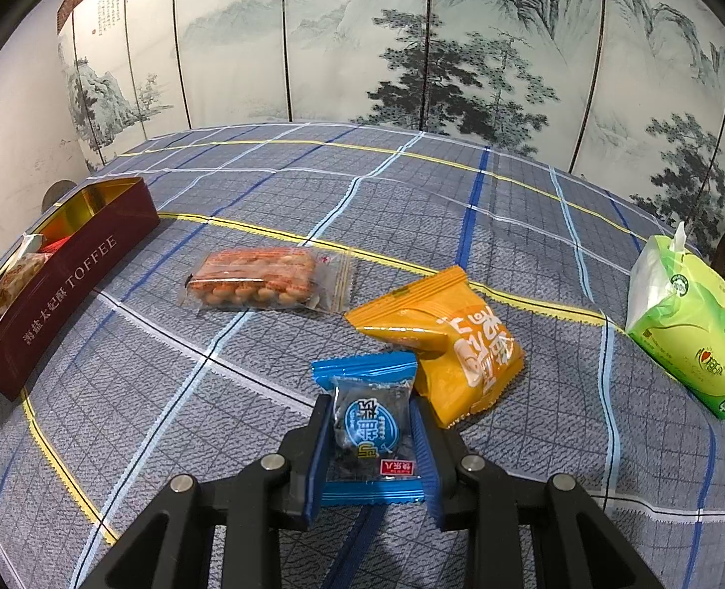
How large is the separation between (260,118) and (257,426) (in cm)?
121.6

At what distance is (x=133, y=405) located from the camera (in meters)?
0.121

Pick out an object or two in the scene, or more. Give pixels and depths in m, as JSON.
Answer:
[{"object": "blue packet", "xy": [365, 430], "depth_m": 0.098}, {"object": "puffy orange pouch", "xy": [455, 348], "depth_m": 0.110}, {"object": "checked tablecloth", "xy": [255, 189], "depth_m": 0.283}]

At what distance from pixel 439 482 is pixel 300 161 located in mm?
353

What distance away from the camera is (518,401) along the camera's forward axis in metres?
0.123

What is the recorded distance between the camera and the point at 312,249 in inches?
8.16

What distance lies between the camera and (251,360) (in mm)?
143

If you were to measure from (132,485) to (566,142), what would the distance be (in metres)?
1.100

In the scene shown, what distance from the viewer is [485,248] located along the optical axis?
198 millimetres

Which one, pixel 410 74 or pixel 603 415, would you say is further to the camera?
pixel 410 74

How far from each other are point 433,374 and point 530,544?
0.084m

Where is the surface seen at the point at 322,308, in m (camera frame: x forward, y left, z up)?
(0.165, 0.022, -0.007)

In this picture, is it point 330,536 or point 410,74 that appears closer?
point 330,536

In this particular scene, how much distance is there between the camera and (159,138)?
603mm

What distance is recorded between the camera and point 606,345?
137 mm

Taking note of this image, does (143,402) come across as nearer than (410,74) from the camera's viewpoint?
Yes

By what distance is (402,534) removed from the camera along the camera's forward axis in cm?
8.6

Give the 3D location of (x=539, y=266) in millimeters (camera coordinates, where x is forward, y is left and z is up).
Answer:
(177, -116, 21)
